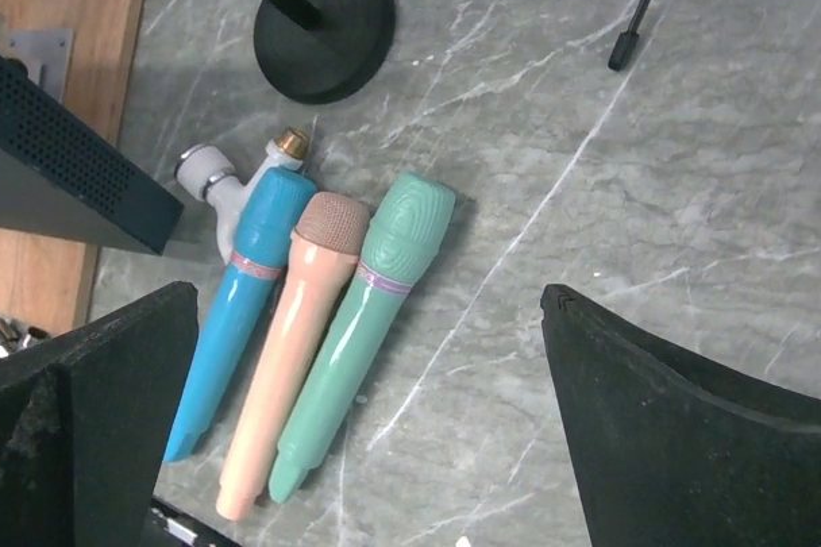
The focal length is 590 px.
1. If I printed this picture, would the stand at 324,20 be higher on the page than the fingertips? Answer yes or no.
yes
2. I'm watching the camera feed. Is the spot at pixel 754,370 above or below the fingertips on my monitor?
below
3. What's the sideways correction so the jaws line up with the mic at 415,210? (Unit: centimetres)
2.1 centimetres to the right
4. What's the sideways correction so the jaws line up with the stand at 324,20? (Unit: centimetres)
4.0 centimetres to the left
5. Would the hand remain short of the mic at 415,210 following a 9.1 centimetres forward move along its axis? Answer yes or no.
yes
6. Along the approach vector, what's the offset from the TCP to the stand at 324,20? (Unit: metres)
0.288 metres
